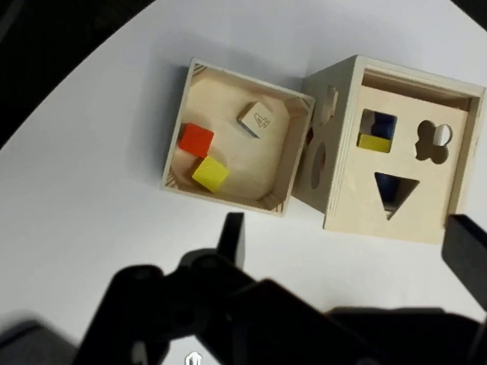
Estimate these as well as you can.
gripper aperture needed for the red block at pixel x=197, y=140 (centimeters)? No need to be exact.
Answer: 3 centimeters
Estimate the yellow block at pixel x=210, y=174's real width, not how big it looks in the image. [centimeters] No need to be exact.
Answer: 3 centimeters
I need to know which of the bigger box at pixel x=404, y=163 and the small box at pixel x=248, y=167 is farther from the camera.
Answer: the small box
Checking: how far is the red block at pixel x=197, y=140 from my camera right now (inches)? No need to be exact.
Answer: 16 inches
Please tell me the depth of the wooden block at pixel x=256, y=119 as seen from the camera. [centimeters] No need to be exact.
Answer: 41 centimeters
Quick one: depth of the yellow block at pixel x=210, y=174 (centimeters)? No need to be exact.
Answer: 41 centimeters
